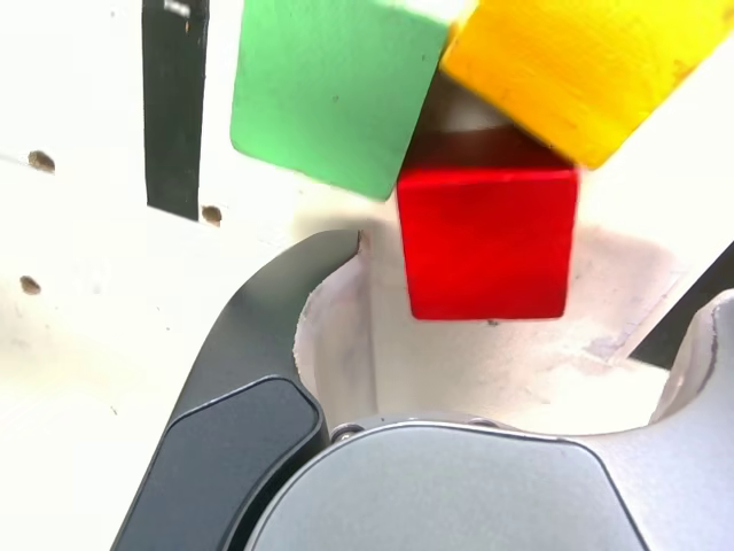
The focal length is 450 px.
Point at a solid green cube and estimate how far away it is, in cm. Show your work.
Pixel: (332, 85)
Opposite edges: (240, 51), (419, 111)
Size in pixels = √((419 - 240)² + (111 - 51)²) = 189 px
Physical size ≈ 3.9 cm
Depth = focal length × physical size / size in pixels = 450 × 3.9 / 189 = 9.3 cm
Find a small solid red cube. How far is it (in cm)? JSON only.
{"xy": [489, 240], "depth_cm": 10.7}
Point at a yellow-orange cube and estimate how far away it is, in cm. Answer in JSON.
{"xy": [574, 63], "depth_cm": 8.2}
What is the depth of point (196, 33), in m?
0.129
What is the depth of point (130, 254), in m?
0.179
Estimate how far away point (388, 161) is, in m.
0.100
